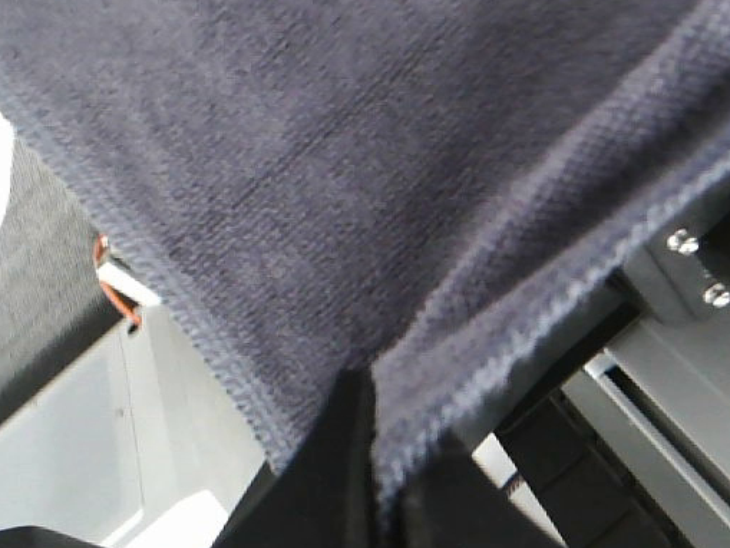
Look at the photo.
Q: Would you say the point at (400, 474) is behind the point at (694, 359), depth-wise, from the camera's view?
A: No
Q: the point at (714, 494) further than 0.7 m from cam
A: No
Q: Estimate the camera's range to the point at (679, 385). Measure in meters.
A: Approx. 0.348 m
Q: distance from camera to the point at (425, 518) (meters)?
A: Approx. 0.076 m
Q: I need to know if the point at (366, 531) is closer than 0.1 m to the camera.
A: Yes
